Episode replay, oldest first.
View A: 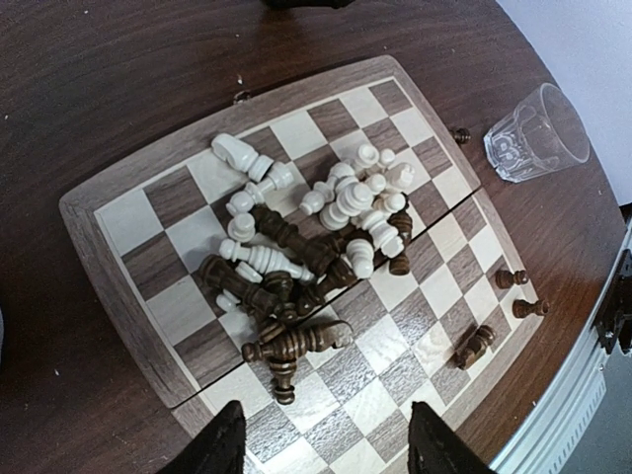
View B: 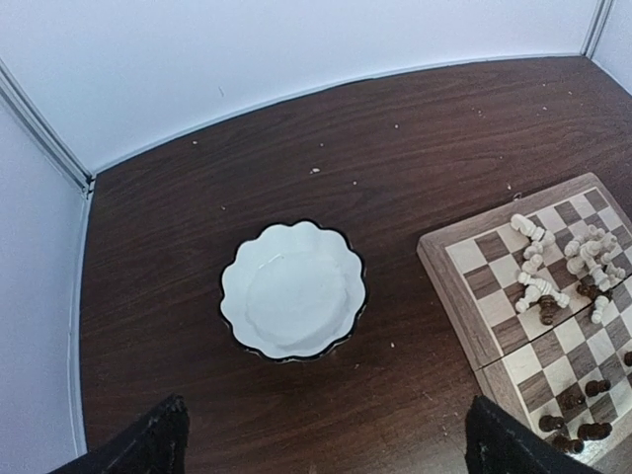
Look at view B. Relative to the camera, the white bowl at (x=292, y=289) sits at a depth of 33.1 cm.
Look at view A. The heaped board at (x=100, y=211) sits 16.9 cm from the gripper's fingertips.
